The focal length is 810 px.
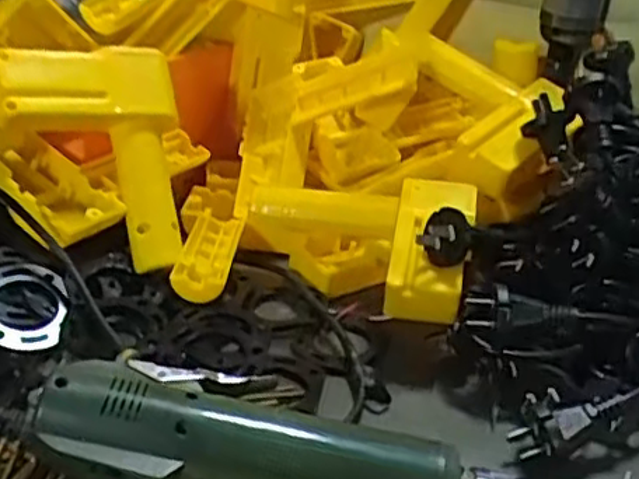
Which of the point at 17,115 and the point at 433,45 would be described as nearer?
the point at 17,115

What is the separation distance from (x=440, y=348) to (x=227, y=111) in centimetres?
29.4

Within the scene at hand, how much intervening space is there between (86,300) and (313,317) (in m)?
0.14

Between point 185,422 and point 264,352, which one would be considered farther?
point 264,352

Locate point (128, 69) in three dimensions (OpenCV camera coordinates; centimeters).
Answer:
(-12.3, -11.0, 52.8)

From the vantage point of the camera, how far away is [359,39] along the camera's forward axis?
0.68m

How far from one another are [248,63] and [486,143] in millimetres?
220

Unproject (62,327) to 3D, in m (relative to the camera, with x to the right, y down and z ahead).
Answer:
(-0.147, 0.050, 0.466)

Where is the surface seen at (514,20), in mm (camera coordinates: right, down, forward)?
(162, -182, 671)

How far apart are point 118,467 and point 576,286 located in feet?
0.94

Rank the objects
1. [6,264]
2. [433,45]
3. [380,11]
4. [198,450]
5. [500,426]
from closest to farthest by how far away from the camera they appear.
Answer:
[198,450]
[500,426]
[6,264]
[433,45]
[380,11]

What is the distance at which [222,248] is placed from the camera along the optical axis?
1.814ft

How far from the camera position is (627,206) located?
1.551ft

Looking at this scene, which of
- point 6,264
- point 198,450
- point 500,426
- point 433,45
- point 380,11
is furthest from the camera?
point 380,11

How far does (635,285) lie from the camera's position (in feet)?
1.53

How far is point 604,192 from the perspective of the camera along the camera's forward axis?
46.3 centimetres

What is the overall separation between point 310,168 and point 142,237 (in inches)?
6.76

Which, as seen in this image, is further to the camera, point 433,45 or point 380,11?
point 380,11

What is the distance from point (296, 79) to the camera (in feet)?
2.13

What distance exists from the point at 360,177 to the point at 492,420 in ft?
0.80

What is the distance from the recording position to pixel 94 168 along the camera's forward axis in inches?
21.80

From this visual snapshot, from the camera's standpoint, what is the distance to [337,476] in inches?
13.59

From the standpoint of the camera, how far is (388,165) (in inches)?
24.09
